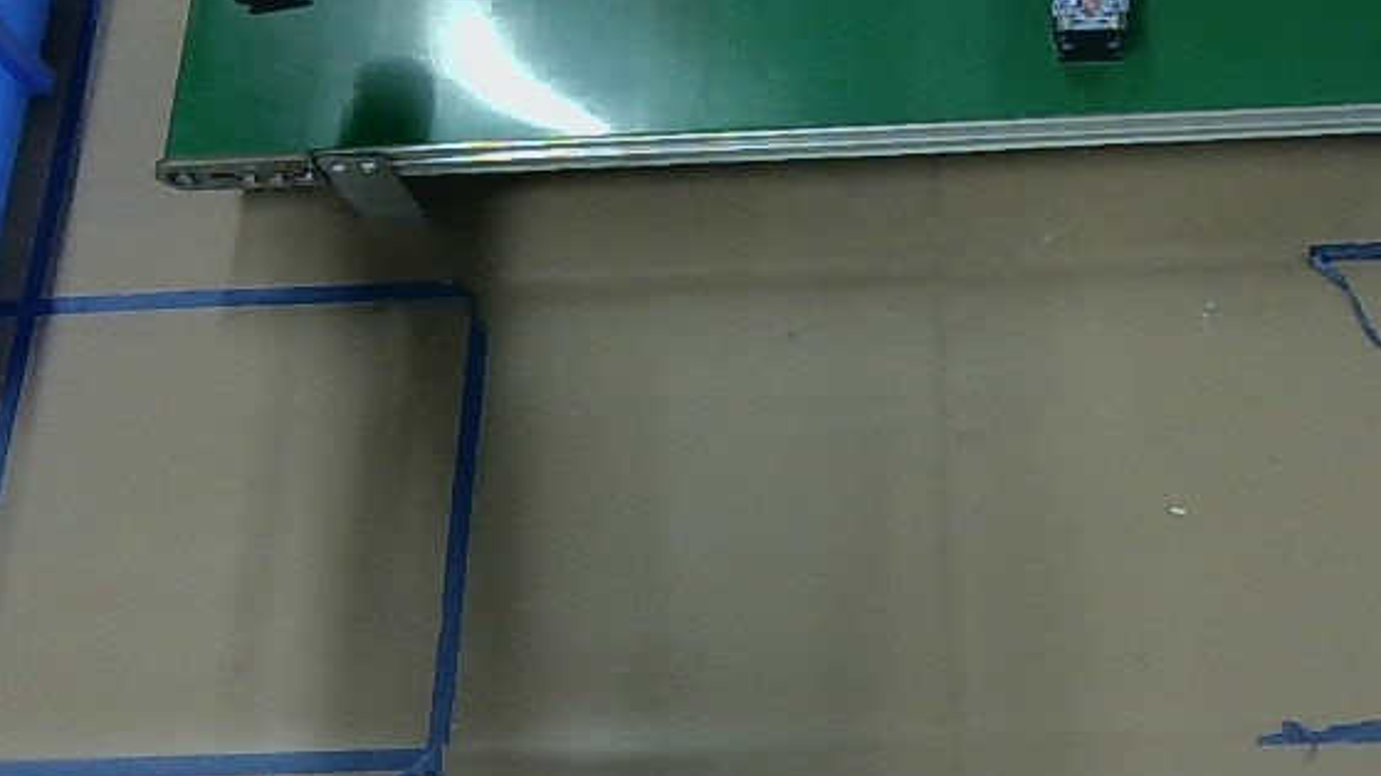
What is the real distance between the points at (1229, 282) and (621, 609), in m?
0.340
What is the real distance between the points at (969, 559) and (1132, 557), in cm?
7.7
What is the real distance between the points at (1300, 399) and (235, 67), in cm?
55.9
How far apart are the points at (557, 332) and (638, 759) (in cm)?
22.3
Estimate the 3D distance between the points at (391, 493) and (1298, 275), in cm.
46.6
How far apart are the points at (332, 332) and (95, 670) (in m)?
0.196
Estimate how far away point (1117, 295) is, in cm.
87.1
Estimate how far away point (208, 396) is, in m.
0.877
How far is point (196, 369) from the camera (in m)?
0.888
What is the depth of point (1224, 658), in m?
0.797
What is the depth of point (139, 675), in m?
0.823
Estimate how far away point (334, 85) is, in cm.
86.8
